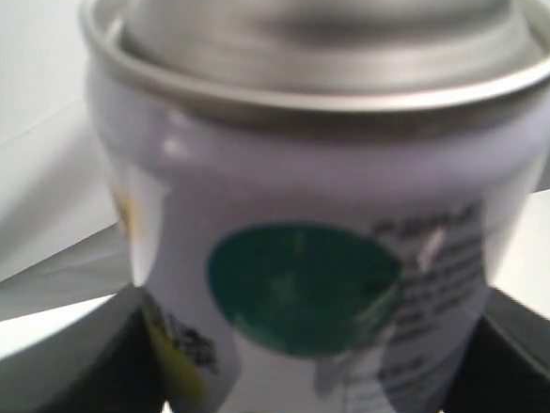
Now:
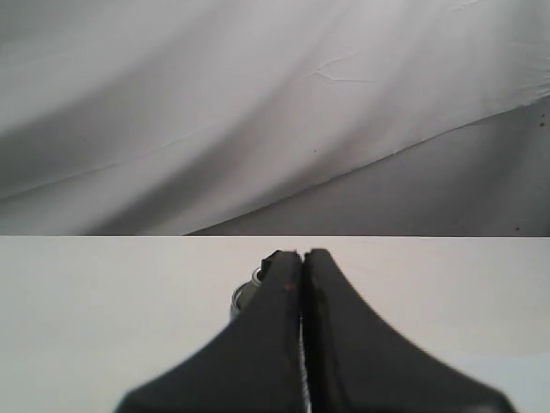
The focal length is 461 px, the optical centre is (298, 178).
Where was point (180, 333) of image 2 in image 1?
out of view
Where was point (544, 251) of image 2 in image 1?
[545, 233]
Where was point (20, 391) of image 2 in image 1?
out of view
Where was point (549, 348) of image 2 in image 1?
out of view
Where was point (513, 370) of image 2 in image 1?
out of view
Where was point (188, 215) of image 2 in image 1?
[80, 219]
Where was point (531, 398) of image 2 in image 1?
out of view
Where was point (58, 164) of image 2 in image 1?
out of view
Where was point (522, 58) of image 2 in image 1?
out of view
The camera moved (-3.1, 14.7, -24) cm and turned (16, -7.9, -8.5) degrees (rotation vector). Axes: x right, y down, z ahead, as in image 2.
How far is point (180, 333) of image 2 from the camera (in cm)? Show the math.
In image 1: out of view, so can't triangulate
Depth: about 47.9 cm
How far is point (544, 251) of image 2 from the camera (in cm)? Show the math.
In image 1: (545, 233)
Lens distortion: small
Corrected for the turn = (545, 233) rotated by (-16, 7.9, 8.5) degrees = (639, 434)
Parallax in y = 434 - 251 = 183 px
Pixels from centre = 434 - 178 = 256 px
Depth = (focal length * move down - pixels from centre * move ahead) / parallax = (461 * 14.7 - 256 * (-24)) / 183 = (6776.7 - (-6144)) / 183 = 12920.7 / 183 = 70.6 cm
